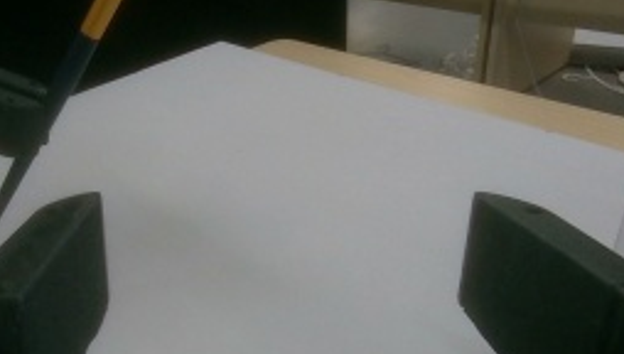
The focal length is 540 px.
**Question:** Less than 60 inches between the lens and the surface at x=620, y=55? Format: JSON
**Answer:** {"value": false}

**Question:** depth of the surface at x=45, y=301
Give it in inches. Format: JSON
**Answer:** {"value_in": 2.6}

**Question:** Pick the nearer of the surface at x=254, y=15 and the surface at x=60, y=25. Format: JSON
**Answer:** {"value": "surface at x=60, y=25"}

**Question:** Report the depth value at the surface at x=192, y=232. Give it in inches. Format: JSON
**Answer:** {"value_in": 12.8}

**Question:** Find the depth of the surface at x=428, y=173. Give it in inches. Format: JSON
**Answer:** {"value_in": 14.5}

